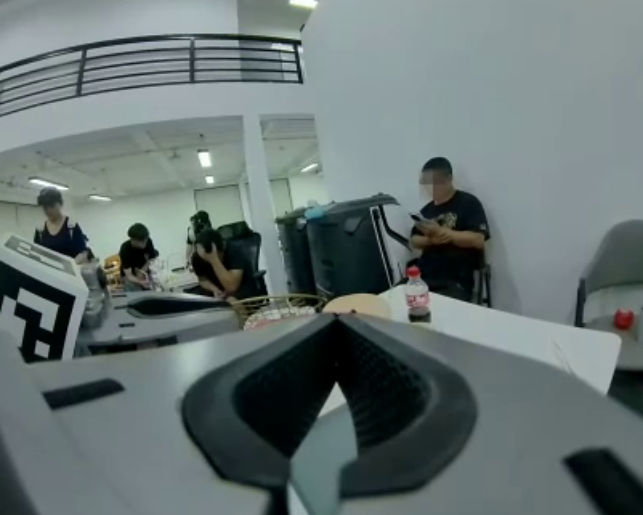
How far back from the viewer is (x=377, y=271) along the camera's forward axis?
5.308ft

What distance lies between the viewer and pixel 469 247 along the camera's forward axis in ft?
4.024

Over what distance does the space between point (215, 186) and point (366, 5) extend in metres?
5.504

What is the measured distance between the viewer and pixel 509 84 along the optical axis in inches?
32.84

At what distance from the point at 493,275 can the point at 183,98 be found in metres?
3.509

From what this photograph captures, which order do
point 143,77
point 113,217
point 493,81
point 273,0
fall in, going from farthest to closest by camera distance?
point 113,217 > point 273,0 > point 143,77 > point 493,81

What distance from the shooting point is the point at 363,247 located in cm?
155.8

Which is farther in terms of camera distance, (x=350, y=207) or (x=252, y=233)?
(x=252, y=233)

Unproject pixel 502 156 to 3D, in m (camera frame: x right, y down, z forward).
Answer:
(0.989, -0.504, 1.037)

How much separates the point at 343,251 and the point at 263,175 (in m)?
1.778

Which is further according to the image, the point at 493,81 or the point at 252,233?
the point at 252,233

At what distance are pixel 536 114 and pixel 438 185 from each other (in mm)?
653

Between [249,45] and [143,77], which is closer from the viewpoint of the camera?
[143,77]

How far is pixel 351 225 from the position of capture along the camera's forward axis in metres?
1.491

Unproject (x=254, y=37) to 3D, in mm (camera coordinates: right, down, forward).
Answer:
(-1022, -3040, 2488)

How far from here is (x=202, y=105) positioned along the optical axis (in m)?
2.367

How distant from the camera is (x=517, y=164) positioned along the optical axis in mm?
984

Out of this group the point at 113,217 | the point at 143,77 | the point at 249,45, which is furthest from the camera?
the point at 113,217

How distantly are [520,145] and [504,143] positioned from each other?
0.093 metres

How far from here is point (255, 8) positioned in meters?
3.066

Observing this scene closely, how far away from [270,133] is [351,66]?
6.779 feet

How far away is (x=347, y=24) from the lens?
1.698 metres

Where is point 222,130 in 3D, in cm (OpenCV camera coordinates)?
(-157.5, -189.2, 325.6)
